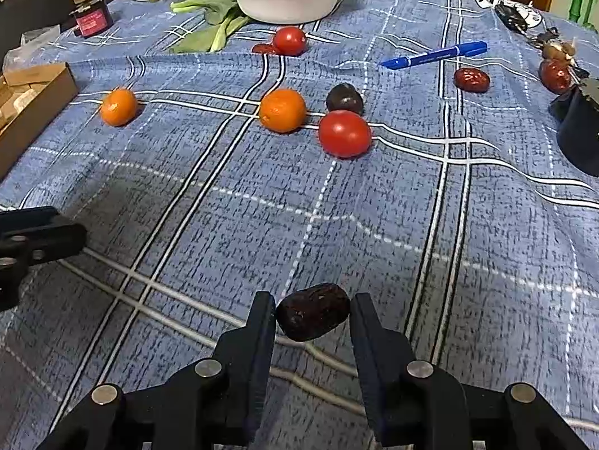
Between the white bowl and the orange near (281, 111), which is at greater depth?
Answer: The white bowl
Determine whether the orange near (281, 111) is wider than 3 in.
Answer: No
